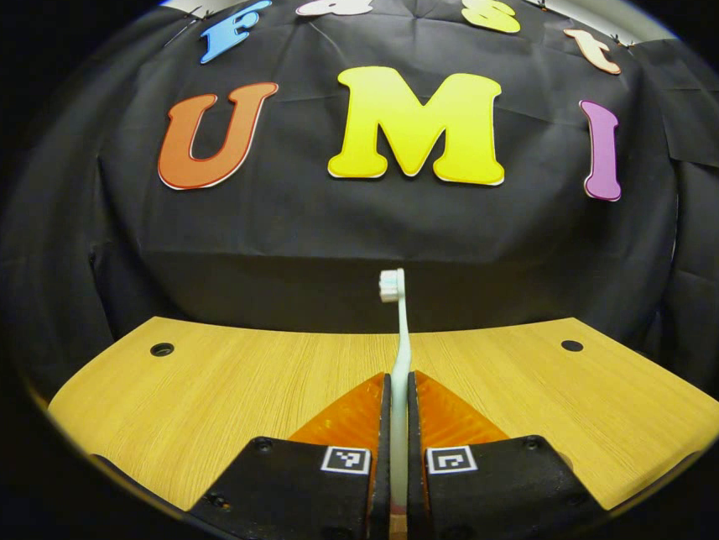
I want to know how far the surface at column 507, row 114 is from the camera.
~44.0 cm
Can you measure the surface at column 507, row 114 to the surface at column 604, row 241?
~44.9 cm
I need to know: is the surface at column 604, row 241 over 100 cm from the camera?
No
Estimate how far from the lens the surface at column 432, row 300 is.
~52.8 cm
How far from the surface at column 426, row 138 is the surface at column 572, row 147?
~38.2 cm
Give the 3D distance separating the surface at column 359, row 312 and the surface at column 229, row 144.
~48.5 cm
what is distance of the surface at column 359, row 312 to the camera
~53.2 cm
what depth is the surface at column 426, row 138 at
~45.9 cm
